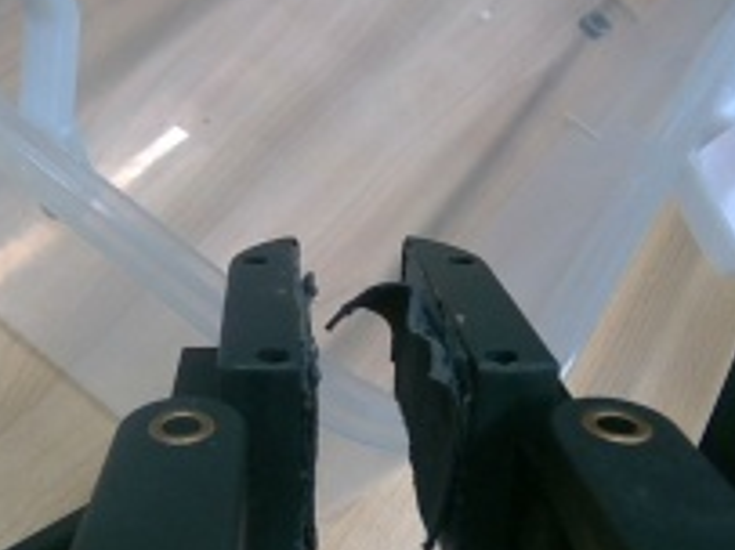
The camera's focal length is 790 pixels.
Say whether point (302, 497) sits closer to the lens than point (555, 168) does. (yes/no)
=> yes
What's the length of the vector from point (555, 168) to point (512, 30) (cm)?
=> 7
Compute the depth of point (284, 327) in camera coordinates. (Unit: cm)
=> 9
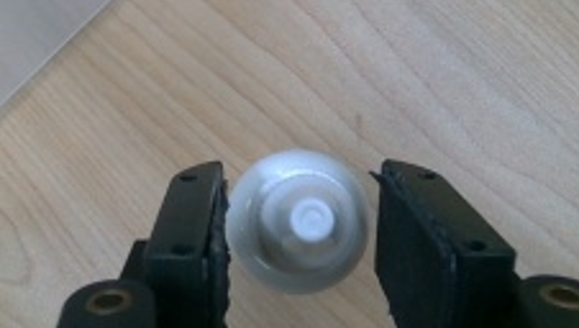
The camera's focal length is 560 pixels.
What's the length of the vector from point (34, 139) to point (42, 52) (cm)?
=> 3
Compute the depth of point (293, 32) in camera coordinates. (Unit: cm)
=> 17
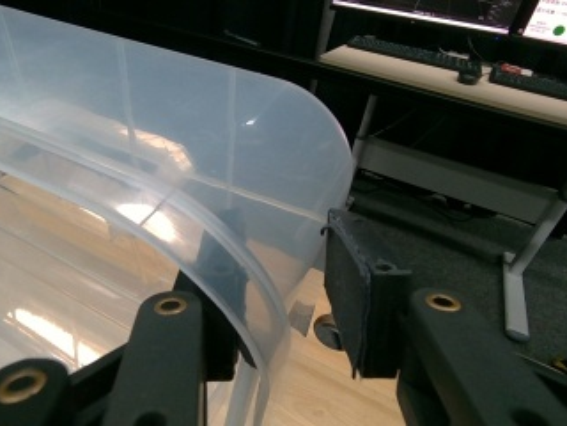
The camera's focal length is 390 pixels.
What's the length of the vector from point (378, 176) to point (413, 57) (cm)?
=> 93
Compute the depth of point (413, 57) in camera coordinates. (Unit: cm)
=> 125
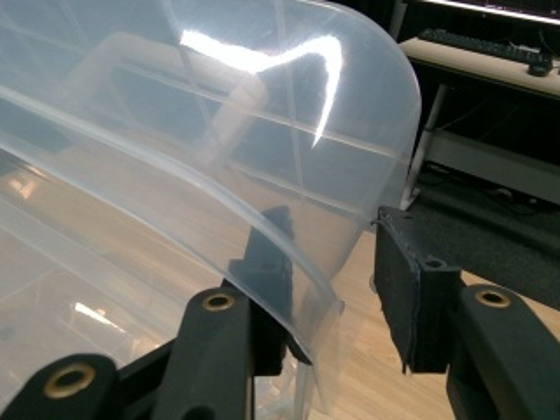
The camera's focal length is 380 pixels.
What's the length of the vector from point (426, 242) to point (266, 294) (cm)?
=> 4
Compute the depth of point (231, 328) in camera coordinates. (Unit: cm)
=> 6
